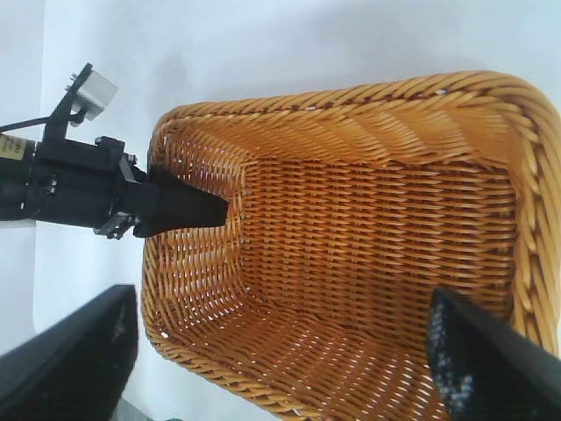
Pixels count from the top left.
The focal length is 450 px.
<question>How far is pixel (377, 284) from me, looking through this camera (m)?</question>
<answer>0.308</answer>
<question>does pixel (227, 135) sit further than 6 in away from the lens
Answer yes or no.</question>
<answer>yes</answer>
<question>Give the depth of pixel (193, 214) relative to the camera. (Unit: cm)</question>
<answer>32.2</answer>
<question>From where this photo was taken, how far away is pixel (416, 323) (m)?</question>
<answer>0.289</answer>
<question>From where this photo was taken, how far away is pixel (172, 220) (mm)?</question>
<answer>311</answer>
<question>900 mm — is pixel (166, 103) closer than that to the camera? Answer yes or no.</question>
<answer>yes</answer>
